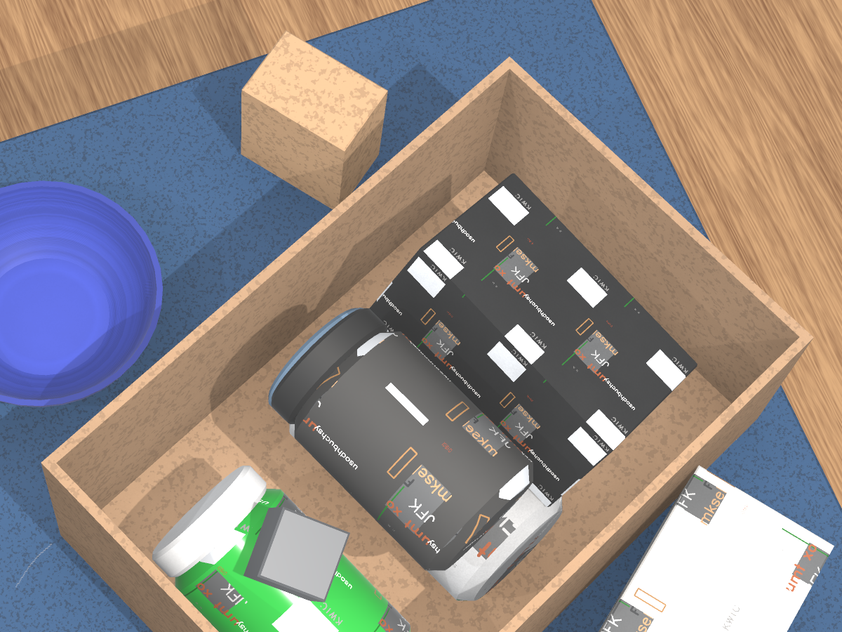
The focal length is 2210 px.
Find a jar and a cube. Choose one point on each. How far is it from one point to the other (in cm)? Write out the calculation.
Jar: at (402, 439), depth ≈ 97.3 cm
Cube: at (297, 554), depth ≈ 97.3 cm
Offset across the image ≈ 6.9 cm
Depth offset = 97.3 - 97.3 = 0.0 cm
Straight-line distance = √(offset across the image² + depth offset²) = √(6.9² + 0.0²) = 6.9 cm
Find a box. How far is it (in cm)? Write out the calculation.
Pixel: (535, 334)
Opposite edges: (432, 238), (624, 438)
Size in the image = √((624 - 432)² + (438 - 238)²) = 277 px
Physical size ≈ 12.6 cm
Depth = focal length × physical size / size in the image = 2210 × 12.6 / 277 = 100.5 cm
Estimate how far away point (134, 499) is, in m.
1.098
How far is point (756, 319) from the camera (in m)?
1.052
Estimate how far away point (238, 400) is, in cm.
112.1
